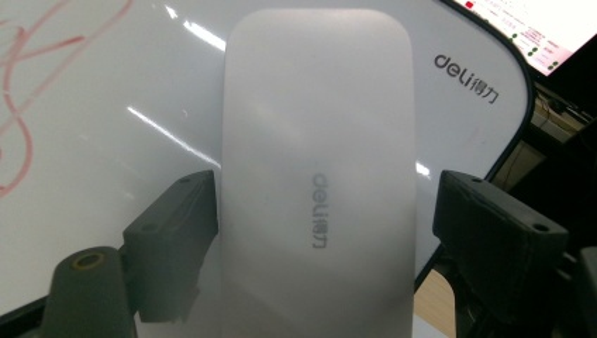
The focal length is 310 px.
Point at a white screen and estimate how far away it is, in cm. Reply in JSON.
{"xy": [542, 33], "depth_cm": 124.9}
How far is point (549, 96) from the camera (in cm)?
128.5
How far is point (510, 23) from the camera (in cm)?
128.2
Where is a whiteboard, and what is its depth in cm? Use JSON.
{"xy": [465, 78], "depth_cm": 12.4}
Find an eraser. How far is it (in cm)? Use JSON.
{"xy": [317, 175], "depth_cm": 8.7}
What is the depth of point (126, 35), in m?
0.125
